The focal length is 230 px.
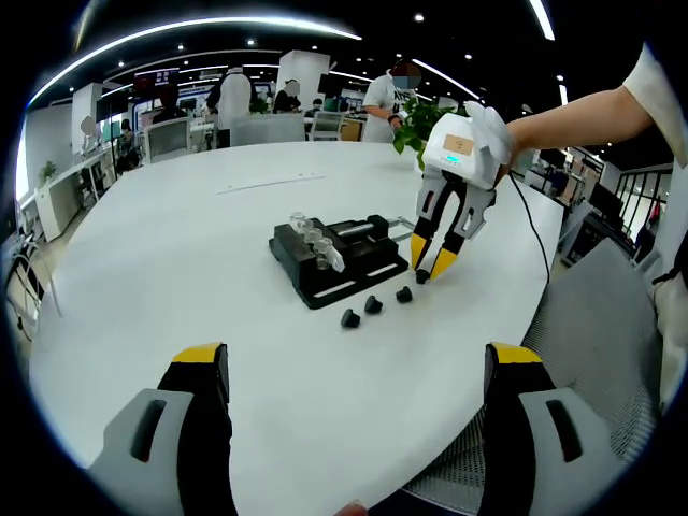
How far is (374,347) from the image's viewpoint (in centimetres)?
19.7

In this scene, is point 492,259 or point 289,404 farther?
point 492,259

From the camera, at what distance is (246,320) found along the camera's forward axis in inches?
7.86

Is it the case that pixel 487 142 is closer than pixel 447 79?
Yes

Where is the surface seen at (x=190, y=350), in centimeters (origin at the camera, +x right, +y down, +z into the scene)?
(-7.7, 4.8, 8.1)

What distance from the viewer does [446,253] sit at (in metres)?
0.249

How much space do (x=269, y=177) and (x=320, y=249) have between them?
41.5cm

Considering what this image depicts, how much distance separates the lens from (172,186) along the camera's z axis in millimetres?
470

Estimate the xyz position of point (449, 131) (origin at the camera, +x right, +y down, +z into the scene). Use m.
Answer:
(0.085, -0.104, 0.167)

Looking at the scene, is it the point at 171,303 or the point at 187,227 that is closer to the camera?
the point at 171,303

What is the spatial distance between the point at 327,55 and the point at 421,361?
20.029 feet

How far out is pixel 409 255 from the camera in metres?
0.333

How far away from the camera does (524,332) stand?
0.220 m

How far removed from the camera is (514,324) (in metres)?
0.232

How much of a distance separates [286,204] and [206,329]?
0.298 metres

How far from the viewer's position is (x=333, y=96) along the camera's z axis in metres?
3.269

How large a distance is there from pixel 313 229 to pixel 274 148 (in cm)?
83.8

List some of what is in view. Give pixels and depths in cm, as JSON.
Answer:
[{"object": "vise", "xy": [366, 258], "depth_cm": 28.2}, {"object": "stoppers", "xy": [373, 305], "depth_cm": 22.7}]
